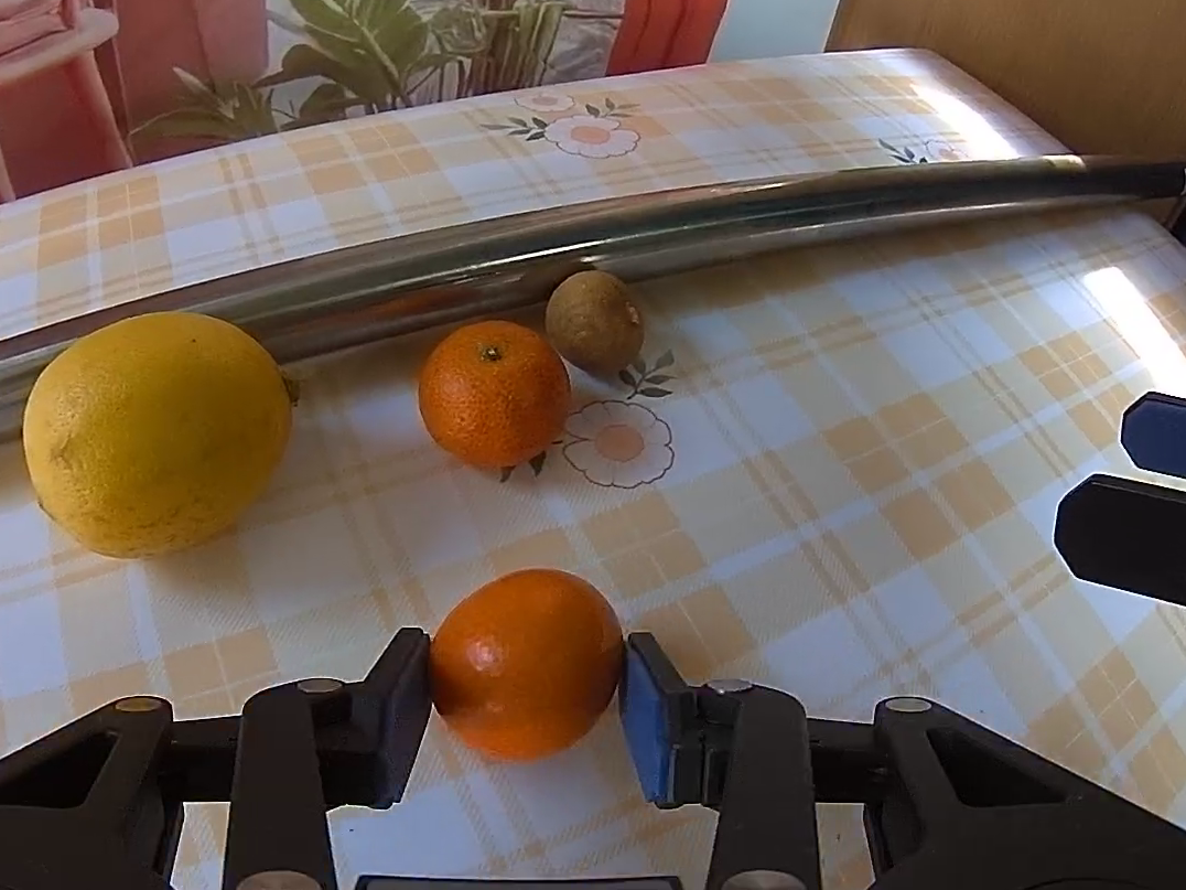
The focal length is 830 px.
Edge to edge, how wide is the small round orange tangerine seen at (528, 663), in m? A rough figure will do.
0.03
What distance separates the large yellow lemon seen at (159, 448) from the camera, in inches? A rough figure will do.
6
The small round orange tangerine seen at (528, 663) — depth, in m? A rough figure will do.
0.13
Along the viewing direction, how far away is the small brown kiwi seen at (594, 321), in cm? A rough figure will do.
22
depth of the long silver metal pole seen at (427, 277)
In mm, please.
222
